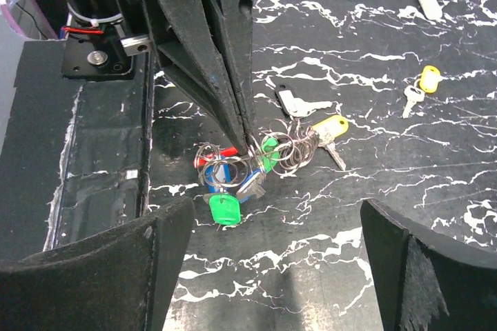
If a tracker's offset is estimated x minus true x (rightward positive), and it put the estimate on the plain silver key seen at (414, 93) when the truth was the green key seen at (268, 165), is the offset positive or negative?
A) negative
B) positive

B)

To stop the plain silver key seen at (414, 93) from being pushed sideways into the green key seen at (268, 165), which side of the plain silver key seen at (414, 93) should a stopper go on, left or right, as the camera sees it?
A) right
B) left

B)

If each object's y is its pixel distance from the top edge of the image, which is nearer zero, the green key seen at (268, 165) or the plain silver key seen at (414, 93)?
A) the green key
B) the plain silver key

B)

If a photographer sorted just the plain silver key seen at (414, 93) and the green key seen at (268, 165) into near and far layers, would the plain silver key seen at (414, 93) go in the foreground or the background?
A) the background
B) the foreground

A)

